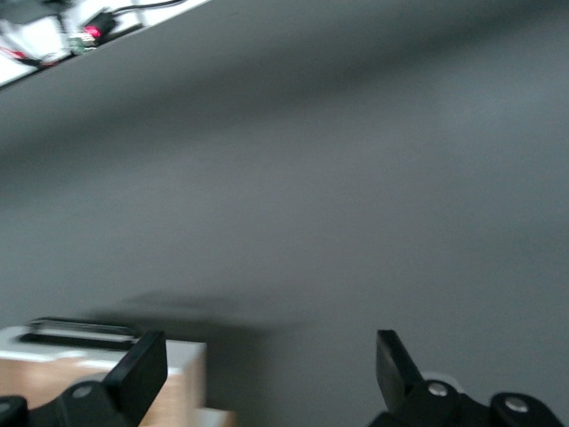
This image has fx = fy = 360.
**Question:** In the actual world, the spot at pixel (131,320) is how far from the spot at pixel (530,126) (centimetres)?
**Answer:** It comes to 72.5 centimetres.

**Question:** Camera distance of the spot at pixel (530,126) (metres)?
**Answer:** About 0.511 metres.

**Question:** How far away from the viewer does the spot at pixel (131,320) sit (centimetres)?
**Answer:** Roughly 65.1 centimetres from the viewpoint.

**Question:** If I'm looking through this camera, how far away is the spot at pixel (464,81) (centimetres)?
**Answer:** Depth: 51.5 centimetres.

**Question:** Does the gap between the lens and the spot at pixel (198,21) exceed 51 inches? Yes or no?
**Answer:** no

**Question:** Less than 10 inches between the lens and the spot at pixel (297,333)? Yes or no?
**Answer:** no

